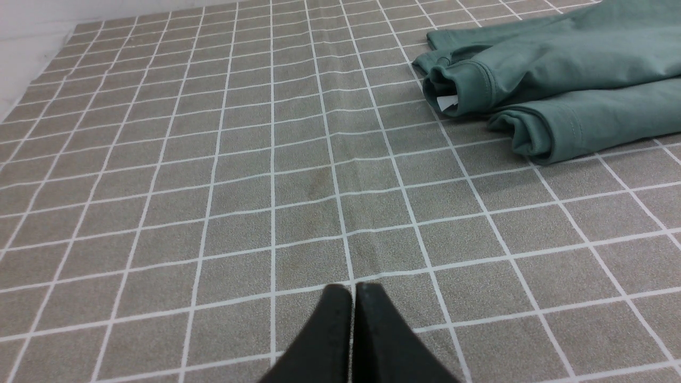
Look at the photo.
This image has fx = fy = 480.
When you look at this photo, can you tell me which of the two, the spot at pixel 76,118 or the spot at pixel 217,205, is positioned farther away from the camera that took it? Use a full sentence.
Of the pair the spot at pixel 76,118 and the spot at pixel 217,205, the one farther out is the spot at pixel 76,118.
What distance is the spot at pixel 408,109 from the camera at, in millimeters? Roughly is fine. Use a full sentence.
The range from the camera to the spot at pixel 408,109 is 429 millimeters.
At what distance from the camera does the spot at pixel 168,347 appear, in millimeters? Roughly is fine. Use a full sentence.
Along the camera's viewing axis, the spot at pixel 168,347 is 266 millimeters out.
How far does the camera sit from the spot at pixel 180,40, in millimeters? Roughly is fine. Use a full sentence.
The distance from the camera to the spot at pixel 180,40 is 610 millimeters.
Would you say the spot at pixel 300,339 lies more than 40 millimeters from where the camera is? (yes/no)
yes
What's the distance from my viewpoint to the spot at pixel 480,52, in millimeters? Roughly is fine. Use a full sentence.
The spot at pixel 480,52 lies at roughly 412 millimeters from the camera.
